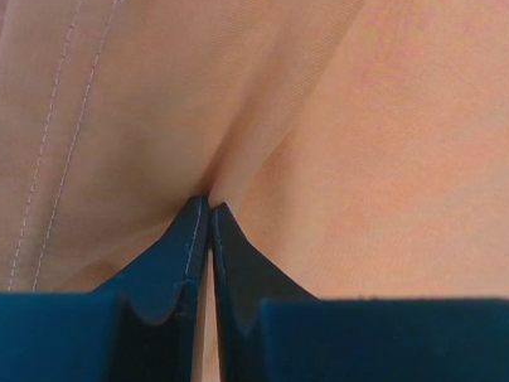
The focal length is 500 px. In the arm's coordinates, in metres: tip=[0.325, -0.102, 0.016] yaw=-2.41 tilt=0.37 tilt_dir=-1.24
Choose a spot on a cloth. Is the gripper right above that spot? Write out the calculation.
Cloth: at (360, 43)
Going straight down, the gripper lands at: (206, 204)
Offset right in the picture: about 0.044 m
Offset up in the picture: about 0.046 m
Picture right, in the arm's axes = (cos(yaw), sin(yaw)) = (cos(-2.41), sin(-2.41)) = (-0.744, -0.668)
Picture up, in the arm's axes = (-sin(yaw), cos(yaw)) = (0.668, -0.744)
Move = offset right * picture right + offset up * picture up = 0.044 * (-0.744, -0.668) + 0.046 * (0.668, -0.744) = (-0.002, -0.064) m
Target = tip + move = (0.325, -0.102) + (-0.002, -0.064) = (0.323, -0.166) m
Distance to move = sqrt((-0.002)^2 + (-0.064)^2) = 0.064 m
Lined up (within 0.02 m)? 0.064 >= 0.02, so no
